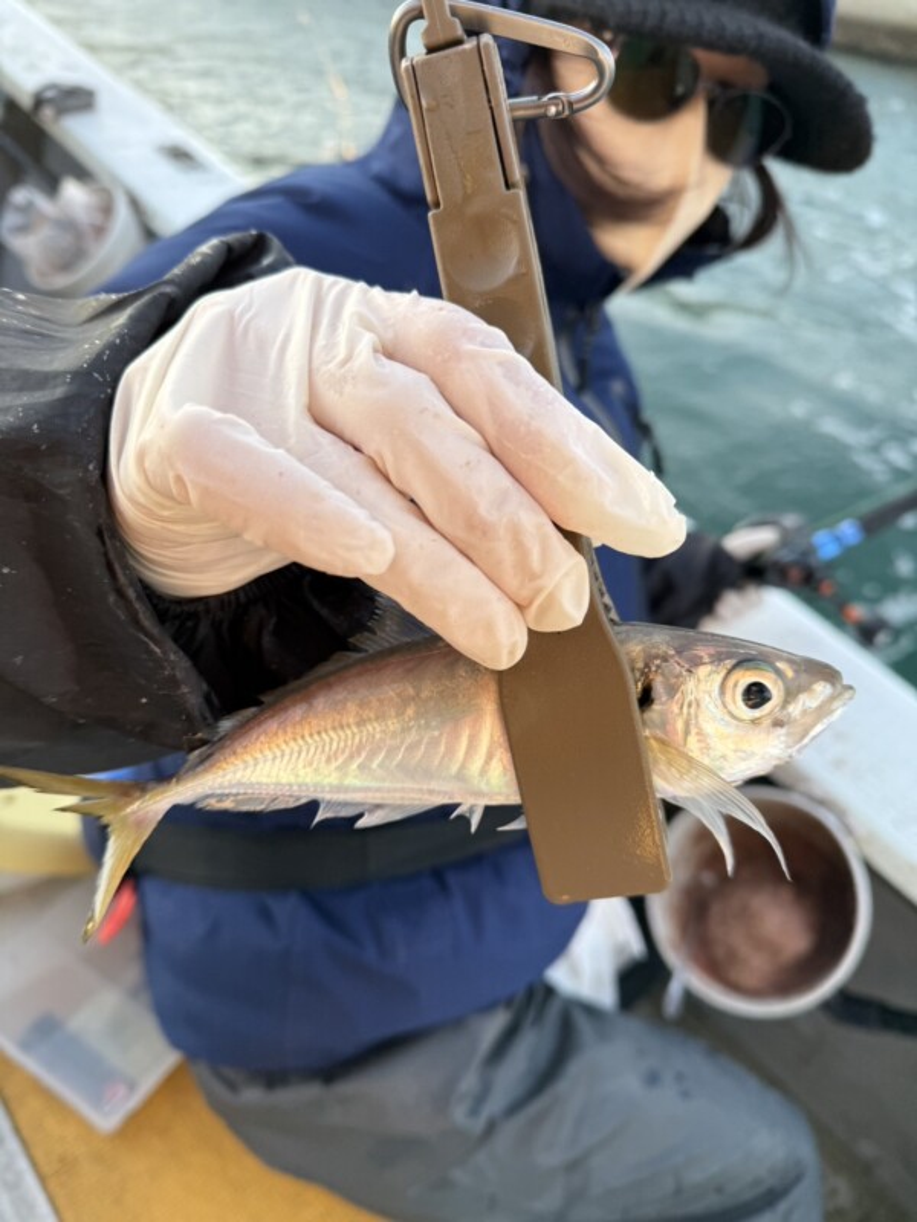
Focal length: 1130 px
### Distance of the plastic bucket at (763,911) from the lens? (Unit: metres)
0.878

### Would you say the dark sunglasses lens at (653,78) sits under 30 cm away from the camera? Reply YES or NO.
NO.

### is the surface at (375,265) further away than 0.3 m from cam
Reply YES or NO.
YES.

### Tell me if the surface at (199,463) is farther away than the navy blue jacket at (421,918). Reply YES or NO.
NO.

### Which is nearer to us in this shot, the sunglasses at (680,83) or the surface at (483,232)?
surface at (483,232)

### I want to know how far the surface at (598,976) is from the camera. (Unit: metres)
0.841

